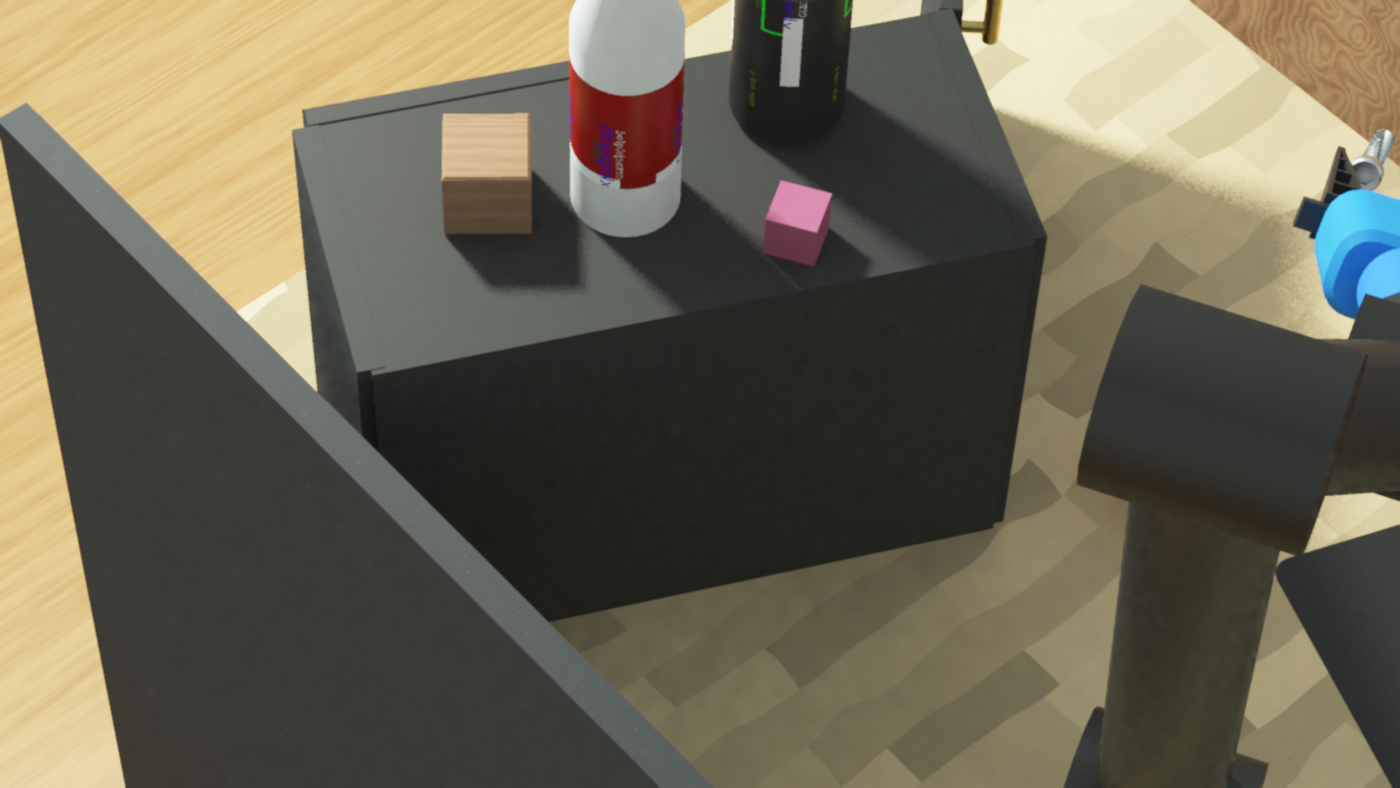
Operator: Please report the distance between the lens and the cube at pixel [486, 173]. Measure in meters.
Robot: 1.98m
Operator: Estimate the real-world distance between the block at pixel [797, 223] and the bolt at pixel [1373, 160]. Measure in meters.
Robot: 0.30m
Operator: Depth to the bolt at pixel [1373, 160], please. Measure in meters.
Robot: 1.94m
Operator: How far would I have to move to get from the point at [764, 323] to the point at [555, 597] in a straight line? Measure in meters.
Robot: 0.25m
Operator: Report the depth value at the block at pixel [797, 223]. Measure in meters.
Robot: 1.98m
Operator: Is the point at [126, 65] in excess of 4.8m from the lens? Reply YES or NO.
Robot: NO
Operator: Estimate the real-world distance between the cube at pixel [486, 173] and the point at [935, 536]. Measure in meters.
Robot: 0.41m
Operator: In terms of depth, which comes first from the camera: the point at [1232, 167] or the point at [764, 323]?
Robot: the point at [764, 323]
